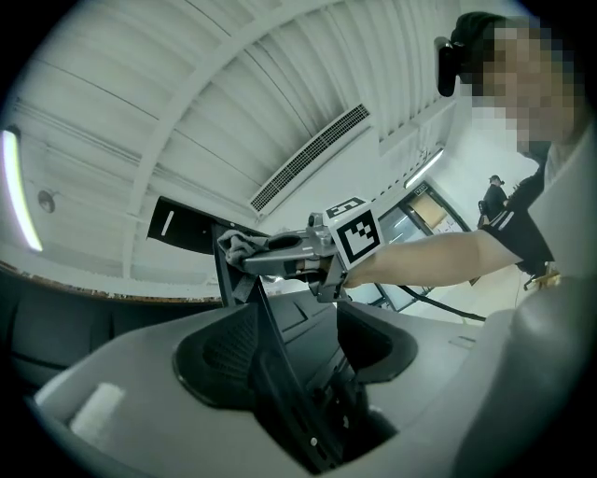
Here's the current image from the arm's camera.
how far is the spot at pixel 220,210 from the spot at pixel 250,270 in real life -> 155 centimeters
Does the spot at pixel 220,210 appear deeper in the image than the spot at pixel 207,277? Return a boolean. -> false
What's the depth of the spot at pixel 369,125 in this frame? -> 105 centimeters
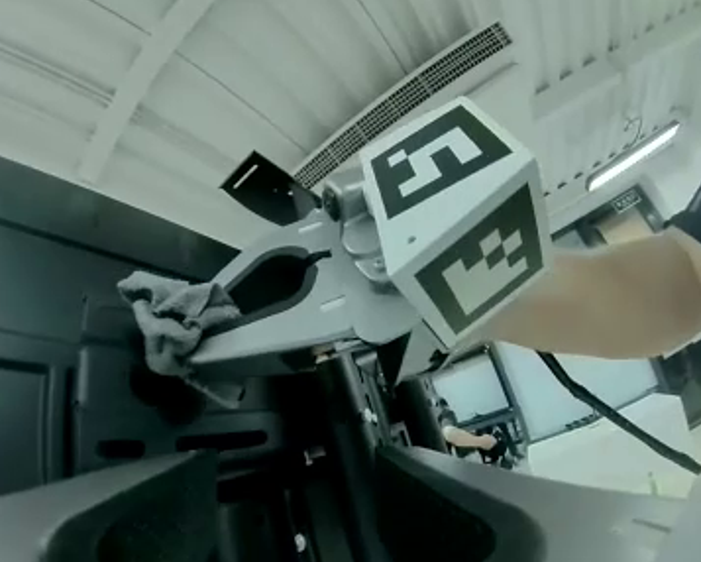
how far is the spot at pixel 552,435 from the spot at pixel 326,557 in real life -> 377 centimeters
Does the spot at pixel 554,388 appear deeper in the image than the spot at pixel 323,164? Return a boolean. -> true
What's the depth of the spot at pixel 326,557 in this frame? -> 24 centimeters
